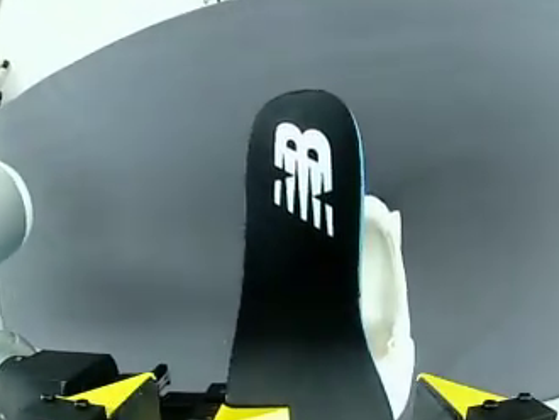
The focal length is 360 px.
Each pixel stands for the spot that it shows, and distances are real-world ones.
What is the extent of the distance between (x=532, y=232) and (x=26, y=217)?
22.85 inches

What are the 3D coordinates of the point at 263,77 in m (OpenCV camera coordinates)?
(-0.023, -0.188, 0.481)

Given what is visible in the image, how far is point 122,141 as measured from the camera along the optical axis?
1.733 ft

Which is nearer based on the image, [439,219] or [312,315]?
[312,315]

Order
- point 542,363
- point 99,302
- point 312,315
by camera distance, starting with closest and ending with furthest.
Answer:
point 312,315
point 542,363
point 99,302

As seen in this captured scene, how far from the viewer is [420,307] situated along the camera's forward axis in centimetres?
42.0

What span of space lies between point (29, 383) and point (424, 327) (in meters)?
0.430

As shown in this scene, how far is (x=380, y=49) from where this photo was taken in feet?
1.468

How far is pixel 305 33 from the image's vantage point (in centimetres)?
47.2

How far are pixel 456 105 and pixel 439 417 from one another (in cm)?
44.3

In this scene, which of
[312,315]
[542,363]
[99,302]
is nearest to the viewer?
[312,315]

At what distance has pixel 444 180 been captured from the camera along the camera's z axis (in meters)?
0.422

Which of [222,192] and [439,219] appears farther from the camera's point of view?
[222,192]

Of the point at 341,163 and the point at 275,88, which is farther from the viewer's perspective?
the point at 275,88

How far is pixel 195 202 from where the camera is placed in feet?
1.617

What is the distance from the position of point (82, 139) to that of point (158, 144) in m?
0.168

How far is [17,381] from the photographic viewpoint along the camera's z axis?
0.153 metres

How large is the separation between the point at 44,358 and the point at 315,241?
190mm

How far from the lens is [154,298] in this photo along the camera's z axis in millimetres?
501

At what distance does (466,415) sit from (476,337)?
1.385ft

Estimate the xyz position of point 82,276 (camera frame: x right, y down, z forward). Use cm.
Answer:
(-33.6, 10.6, 53.6)

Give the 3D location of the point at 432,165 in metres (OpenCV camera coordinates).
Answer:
(0.194, -0.060, 0.426)

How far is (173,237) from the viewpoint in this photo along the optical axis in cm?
49.8
